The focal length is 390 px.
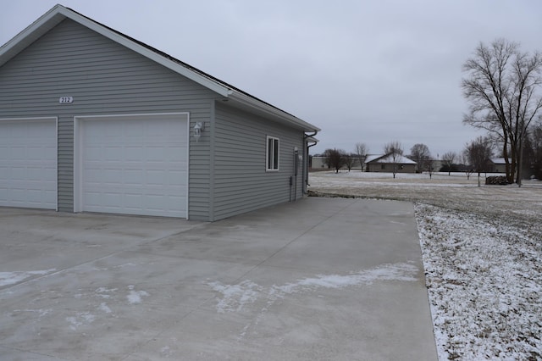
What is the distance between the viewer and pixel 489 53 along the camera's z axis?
122ft

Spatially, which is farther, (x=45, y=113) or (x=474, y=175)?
(x=474, y=175)

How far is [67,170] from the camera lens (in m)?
10.1

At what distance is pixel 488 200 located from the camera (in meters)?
18.5

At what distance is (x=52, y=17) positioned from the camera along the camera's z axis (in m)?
9.59

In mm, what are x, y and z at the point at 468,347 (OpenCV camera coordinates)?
(1547, 1301, 3027)

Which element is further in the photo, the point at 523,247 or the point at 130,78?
the point at 130,78

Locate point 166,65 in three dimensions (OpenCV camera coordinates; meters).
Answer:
(-2.37, -2.60, 8.78)

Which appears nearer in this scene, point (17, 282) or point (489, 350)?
point (489, 350)

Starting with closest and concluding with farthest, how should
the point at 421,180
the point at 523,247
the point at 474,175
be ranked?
the point at 523,247, the point at 421,180, the point at 474,175

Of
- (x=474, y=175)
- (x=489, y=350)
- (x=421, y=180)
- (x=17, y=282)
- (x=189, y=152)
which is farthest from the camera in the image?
(x=474, y=175)

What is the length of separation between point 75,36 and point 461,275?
10.1m

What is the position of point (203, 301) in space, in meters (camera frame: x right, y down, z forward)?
(-0.68, 1.22, 3.93)

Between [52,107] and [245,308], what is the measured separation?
29.9 feet

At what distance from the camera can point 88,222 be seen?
862cm

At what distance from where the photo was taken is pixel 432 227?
29.7ft

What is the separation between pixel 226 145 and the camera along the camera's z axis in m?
9.53

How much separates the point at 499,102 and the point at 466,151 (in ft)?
118

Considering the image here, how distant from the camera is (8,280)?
14.5 ft

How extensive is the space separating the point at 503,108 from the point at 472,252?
37.2 meters

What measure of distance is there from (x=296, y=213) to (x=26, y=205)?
7525 mm

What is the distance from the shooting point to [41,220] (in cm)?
872

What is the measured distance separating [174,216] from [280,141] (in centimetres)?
559
